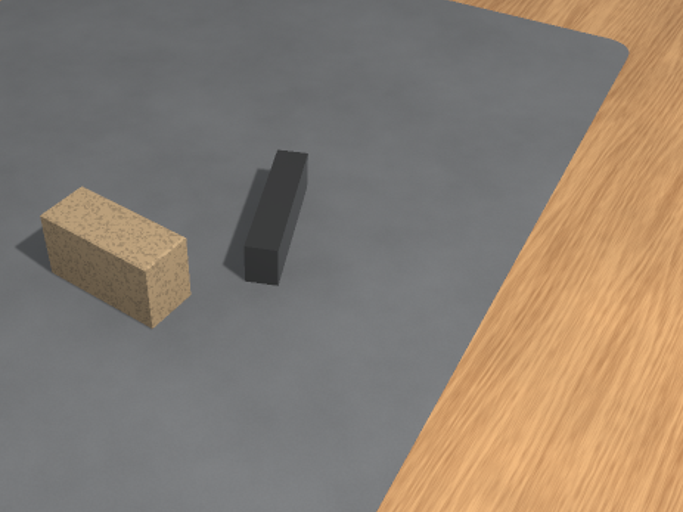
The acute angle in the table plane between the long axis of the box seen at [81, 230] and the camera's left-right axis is 33 deg.
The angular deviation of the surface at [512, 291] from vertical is 90 deg.
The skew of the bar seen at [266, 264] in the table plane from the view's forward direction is 6 deg.
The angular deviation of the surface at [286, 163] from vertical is 90 deg.
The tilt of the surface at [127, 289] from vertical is 0 deg.
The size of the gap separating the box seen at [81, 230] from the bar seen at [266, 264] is 2.5 centimetres.
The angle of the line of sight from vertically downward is 48 deg.
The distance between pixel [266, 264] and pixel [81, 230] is 7.8 centimetres.
